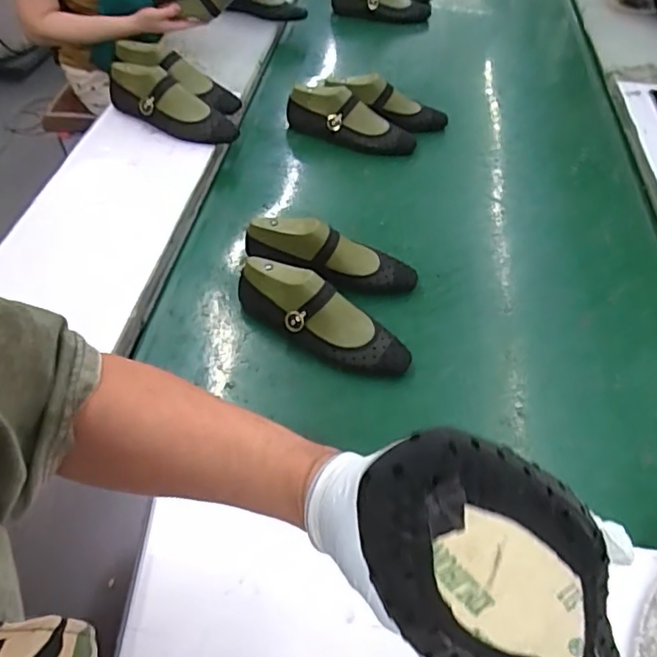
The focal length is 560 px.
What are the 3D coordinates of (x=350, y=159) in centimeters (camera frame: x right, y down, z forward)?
(4.7, -36.3, 116.9)

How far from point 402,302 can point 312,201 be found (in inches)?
11.46

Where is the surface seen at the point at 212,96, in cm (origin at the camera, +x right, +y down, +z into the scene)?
(-24.2, -48.8, 115.1)

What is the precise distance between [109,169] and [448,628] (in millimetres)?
1106

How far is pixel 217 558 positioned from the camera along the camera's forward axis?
599 mm

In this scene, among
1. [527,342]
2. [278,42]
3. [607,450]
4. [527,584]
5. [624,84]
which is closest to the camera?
[527,584]

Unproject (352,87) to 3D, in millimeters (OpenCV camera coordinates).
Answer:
(52, -530, 1194)

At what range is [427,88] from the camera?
146.7cm

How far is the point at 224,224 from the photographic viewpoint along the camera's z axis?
1038 millimetres

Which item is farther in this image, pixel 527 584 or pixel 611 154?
pixel 611 154

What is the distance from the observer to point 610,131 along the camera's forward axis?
1.211 metres

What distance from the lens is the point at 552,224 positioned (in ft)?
3.448

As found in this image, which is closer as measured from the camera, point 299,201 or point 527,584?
point 527,584

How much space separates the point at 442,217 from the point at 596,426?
462 millimetres

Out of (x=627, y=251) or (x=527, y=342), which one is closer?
(x=527, y=342)

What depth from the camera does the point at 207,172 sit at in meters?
1.060

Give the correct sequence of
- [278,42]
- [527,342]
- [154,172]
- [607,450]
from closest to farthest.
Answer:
[607,450] < [527,342] < [154,172] < [278,42]

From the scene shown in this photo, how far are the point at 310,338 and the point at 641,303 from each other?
0.550 m

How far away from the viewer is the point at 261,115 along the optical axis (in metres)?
1.307

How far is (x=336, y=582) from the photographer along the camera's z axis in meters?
0.585

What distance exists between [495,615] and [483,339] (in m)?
0.696

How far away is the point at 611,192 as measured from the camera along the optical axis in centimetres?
107.7

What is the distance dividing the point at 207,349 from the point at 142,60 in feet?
2.412
